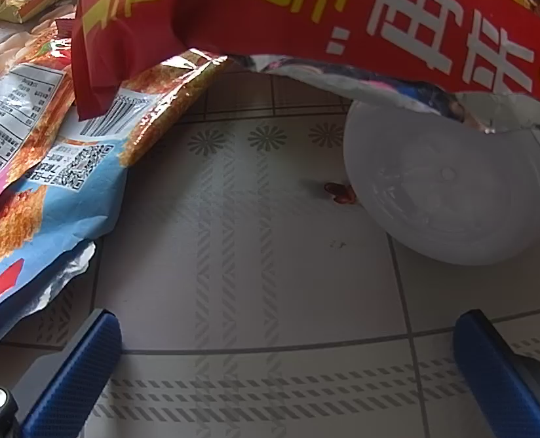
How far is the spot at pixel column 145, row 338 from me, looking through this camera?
115 mm
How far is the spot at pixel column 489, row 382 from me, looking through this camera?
83 mm
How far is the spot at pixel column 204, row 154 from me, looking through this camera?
155 mm
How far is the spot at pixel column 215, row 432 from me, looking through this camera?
99 mm
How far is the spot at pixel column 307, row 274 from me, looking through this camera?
125 mm
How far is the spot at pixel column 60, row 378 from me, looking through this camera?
78 mm
